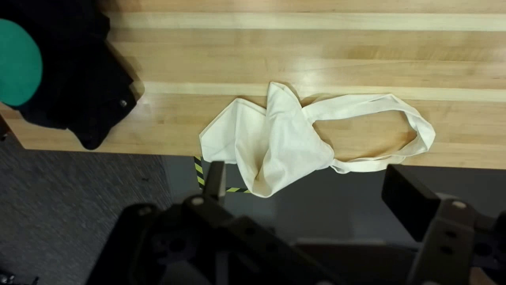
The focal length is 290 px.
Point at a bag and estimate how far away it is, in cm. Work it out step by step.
Position in the image: (257, 137)
Opposite edges: (202, 155), (410, 106)
Apparent size = sqrt((410 - 202)^2 + (155 - 106)^2) = 214 px
Physical size: about 44.1 cm
Depth = focal length * physical size / apparent size = 290 * 44.1 / 214 = 59.8 cm
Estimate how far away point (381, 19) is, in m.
0.47
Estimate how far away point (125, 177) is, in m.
2.37
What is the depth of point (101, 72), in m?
0.52
